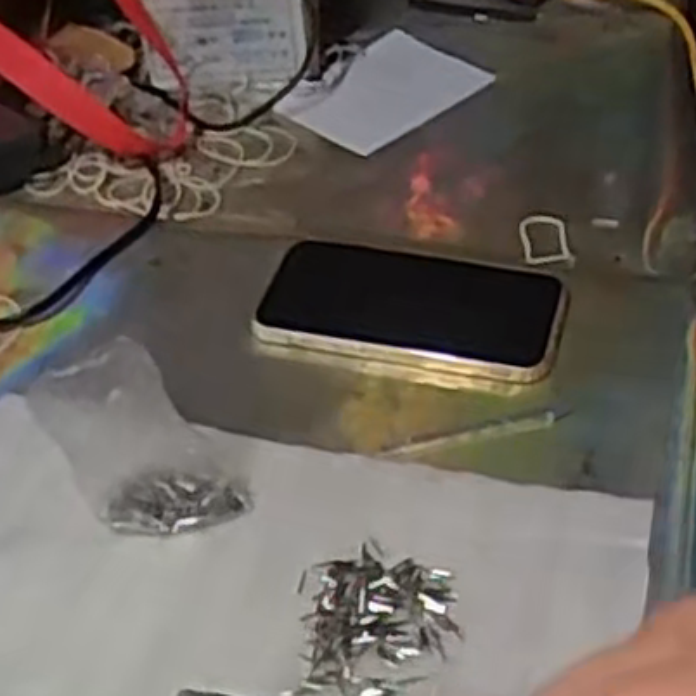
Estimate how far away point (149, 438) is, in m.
0.455
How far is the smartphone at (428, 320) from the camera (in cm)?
59.0
